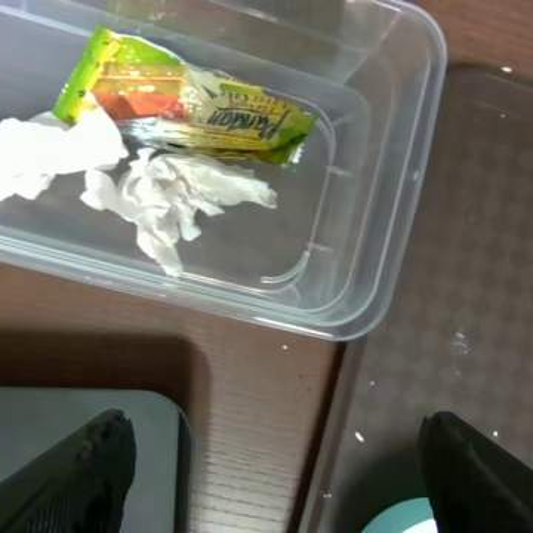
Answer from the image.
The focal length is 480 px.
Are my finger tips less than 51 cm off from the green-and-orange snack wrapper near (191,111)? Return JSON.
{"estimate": true}
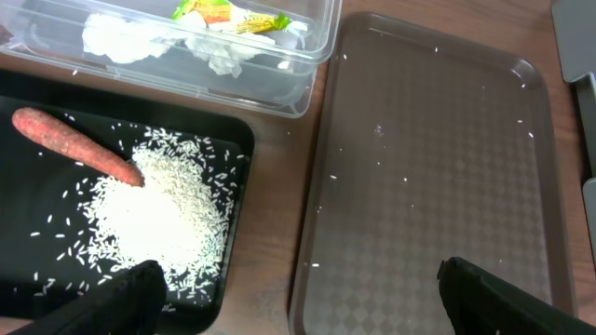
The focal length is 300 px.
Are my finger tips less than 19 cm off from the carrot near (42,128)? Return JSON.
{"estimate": false}
